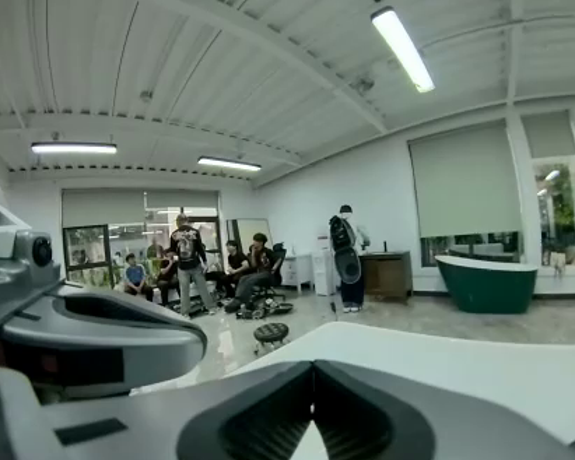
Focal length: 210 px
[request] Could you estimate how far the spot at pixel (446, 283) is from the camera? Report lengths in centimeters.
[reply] 215.1 cm or so.
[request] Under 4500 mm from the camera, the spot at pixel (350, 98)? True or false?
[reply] True
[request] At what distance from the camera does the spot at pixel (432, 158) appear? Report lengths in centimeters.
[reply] About 276.8 cm.
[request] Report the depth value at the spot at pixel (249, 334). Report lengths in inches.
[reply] Roughly 90.1 in.
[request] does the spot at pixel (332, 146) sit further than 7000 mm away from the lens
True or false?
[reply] False
